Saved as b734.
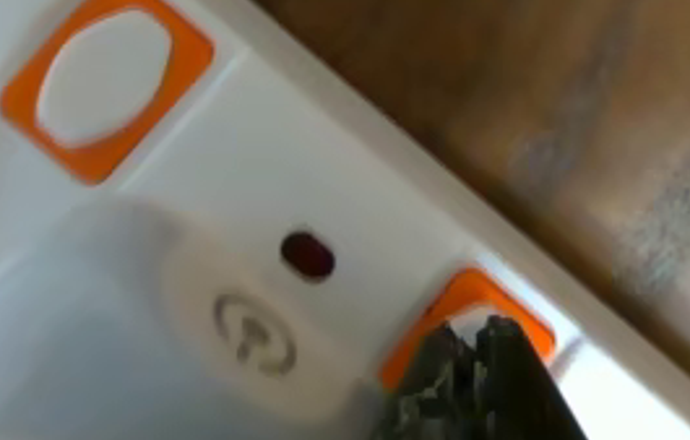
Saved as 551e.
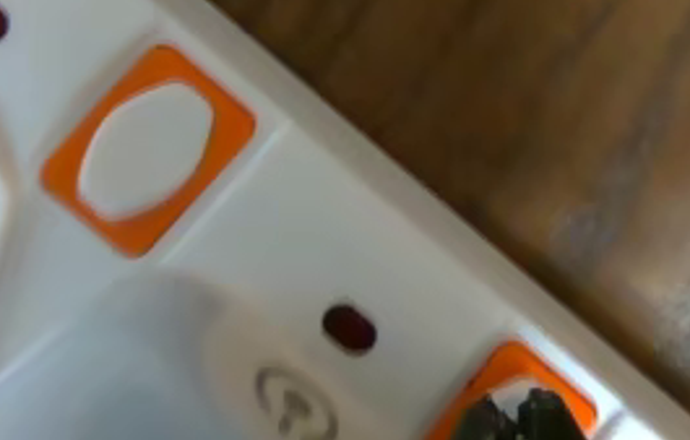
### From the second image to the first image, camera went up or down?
down

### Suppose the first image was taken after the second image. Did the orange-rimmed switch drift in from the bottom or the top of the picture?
the bottom

